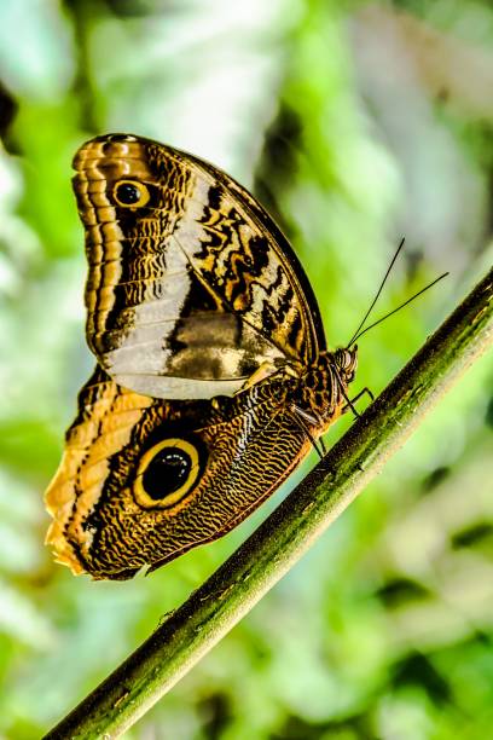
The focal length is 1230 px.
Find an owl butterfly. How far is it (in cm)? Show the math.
Position in the image: (184, 363)
Edge pixels: (169, 559), (198, 160)
Size in the image = √((198 − 169)² + (559 − 160)²) = 400 px
Real size ≈ 8.5 cm
Distance = focal length × real size ÷ size in the image = 1230 × 8.5 ÷ 400 = 26.1 cm
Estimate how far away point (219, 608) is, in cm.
20.2
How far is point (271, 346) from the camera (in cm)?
26.2
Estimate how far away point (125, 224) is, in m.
0.255
